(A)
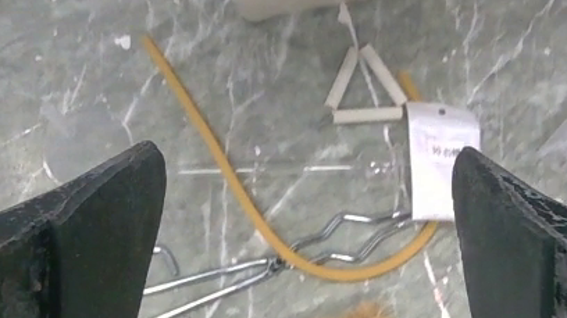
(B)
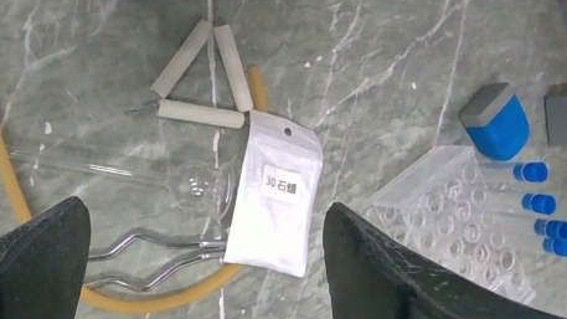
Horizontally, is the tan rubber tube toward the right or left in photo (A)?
right

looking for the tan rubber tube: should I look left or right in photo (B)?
left

